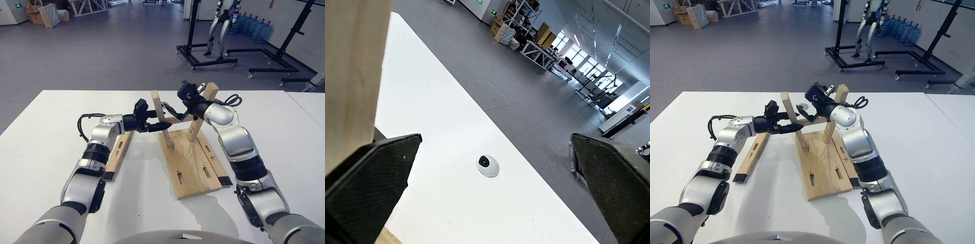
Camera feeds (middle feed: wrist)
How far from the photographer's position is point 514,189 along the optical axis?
1.103ft

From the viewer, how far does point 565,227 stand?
333 millimetres

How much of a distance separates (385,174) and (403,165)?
0.01 metres

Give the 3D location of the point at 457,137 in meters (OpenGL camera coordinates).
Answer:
(-0.070, -0.035, -0.355)

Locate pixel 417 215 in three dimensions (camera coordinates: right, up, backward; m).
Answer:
(-0.096, -0.128, -0.210)

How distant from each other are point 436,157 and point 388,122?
10.7 cm

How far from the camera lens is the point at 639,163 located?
0.178ft

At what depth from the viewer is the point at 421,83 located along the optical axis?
42.2 centimetres

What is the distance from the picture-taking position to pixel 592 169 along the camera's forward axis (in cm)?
7.5

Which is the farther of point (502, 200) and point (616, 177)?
point (502, 200)

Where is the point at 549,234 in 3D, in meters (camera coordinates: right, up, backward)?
(0.124, -0.227, -0.297)

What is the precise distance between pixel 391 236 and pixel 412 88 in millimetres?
318

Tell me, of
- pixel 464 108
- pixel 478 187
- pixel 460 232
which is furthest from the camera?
pixel 464 108

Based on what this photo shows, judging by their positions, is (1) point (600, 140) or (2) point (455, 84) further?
(2) point (455, 84)

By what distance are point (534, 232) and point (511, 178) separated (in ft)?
0.36

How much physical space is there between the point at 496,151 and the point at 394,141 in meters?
0.33

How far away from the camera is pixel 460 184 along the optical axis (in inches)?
10.86

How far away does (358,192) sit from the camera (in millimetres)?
52

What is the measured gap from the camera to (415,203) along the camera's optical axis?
0.718ft

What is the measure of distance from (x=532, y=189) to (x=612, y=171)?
340 mm

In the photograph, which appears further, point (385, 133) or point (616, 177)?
point (385, 133)

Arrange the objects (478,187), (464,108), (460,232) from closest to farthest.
(460,232)
(478,187)
(464,108)

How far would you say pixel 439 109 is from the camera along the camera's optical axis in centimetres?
39.1
